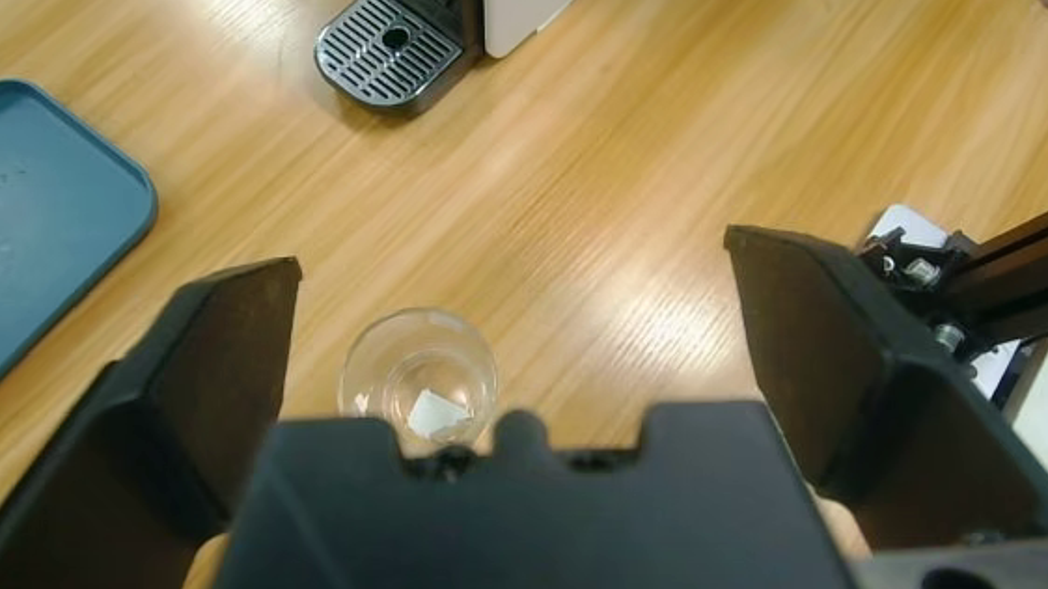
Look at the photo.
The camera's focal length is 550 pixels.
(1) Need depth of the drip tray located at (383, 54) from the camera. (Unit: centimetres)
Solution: 37.2
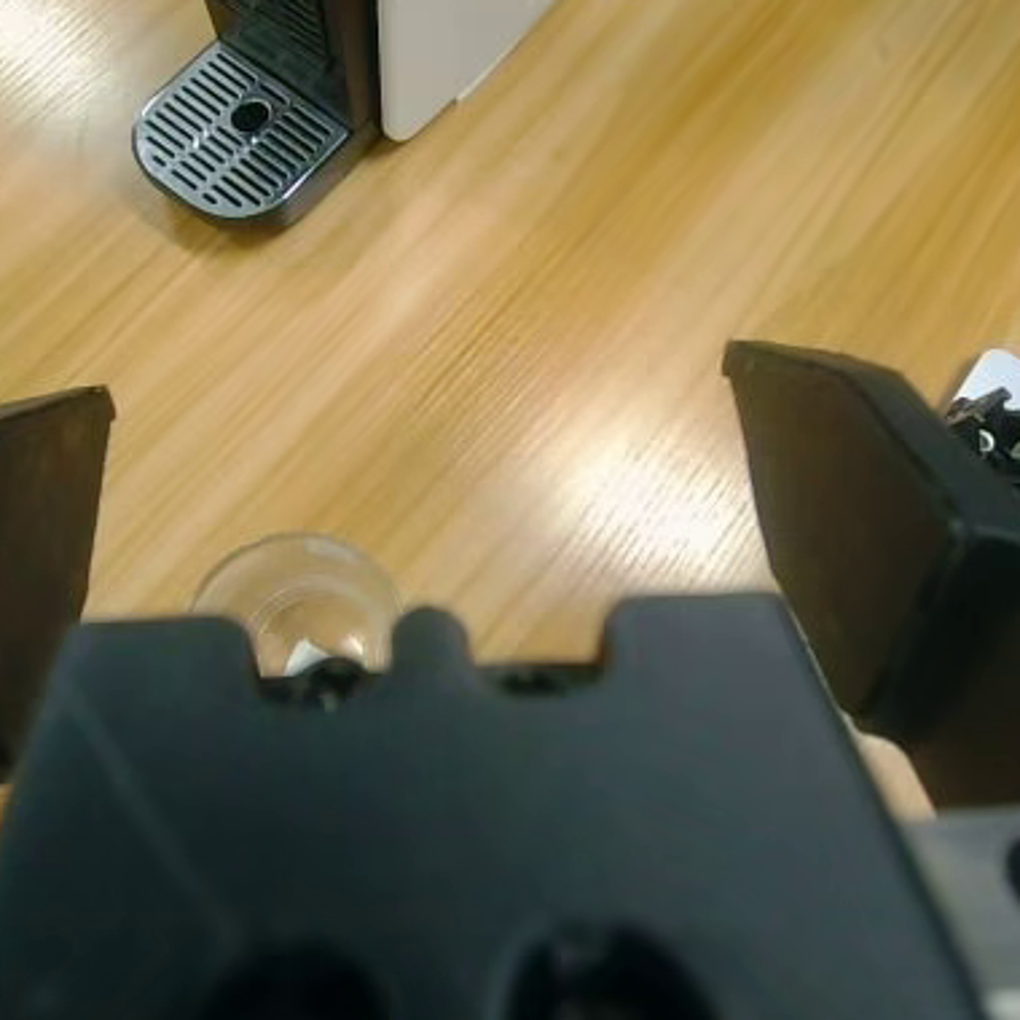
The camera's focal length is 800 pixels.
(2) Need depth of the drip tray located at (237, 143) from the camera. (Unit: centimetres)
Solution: 36.4
